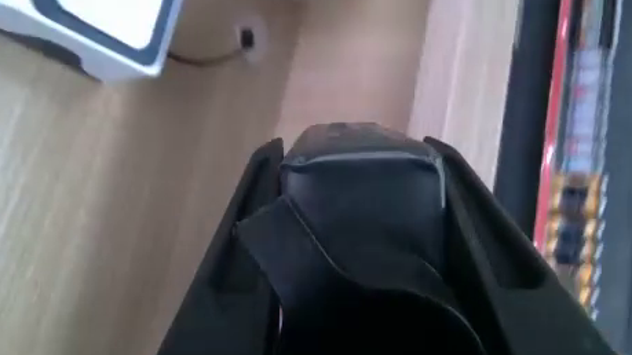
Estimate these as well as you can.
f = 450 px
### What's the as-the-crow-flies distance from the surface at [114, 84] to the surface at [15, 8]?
0.116 metres.

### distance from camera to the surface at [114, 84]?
0.393 metres.

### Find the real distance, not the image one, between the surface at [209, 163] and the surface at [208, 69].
0.104 metres.

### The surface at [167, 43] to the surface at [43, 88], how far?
0.102 metres.

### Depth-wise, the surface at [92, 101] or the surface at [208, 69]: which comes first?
The surface at [92, 101].

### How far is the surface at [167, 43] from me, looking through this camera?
0.363 metres.

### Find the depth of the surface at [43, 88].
0.346 metres.

